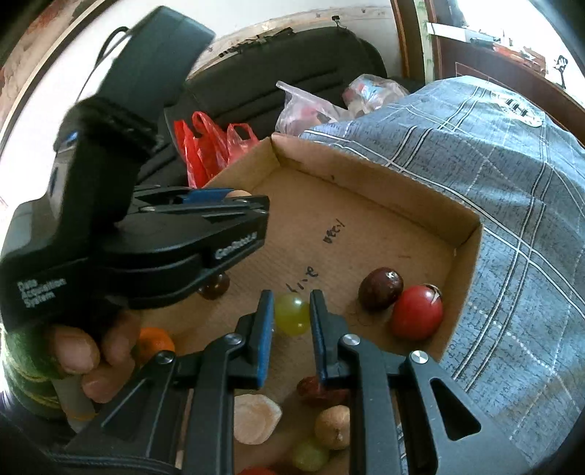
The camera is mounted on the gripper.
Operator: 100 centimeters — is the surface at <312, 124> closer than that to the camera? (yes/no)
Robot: yes
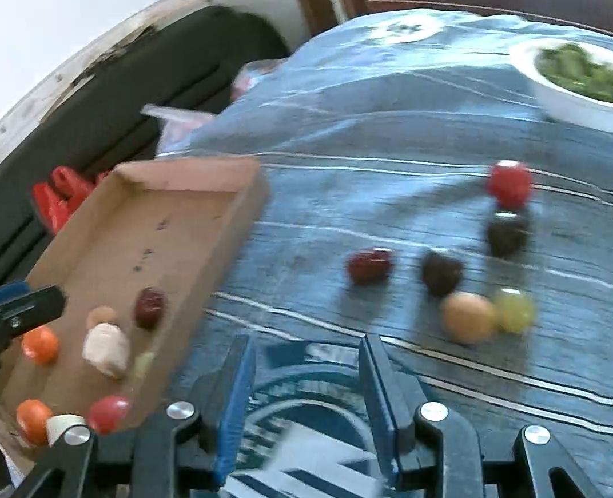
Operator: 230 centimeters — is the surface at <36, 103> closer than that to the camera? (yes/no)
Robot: yes
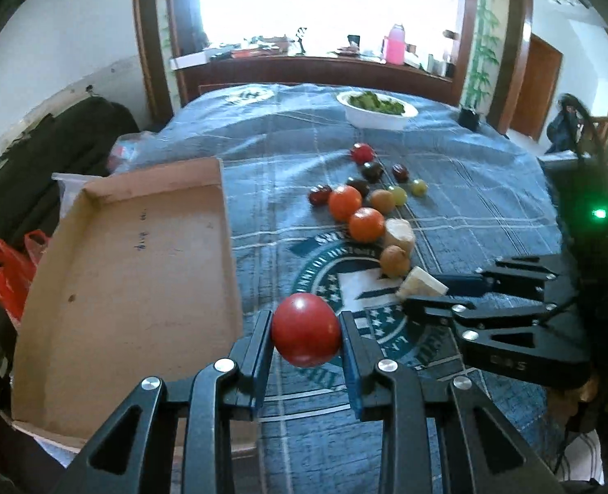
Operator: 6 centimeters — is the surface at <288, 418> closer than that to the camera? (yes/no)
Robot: no
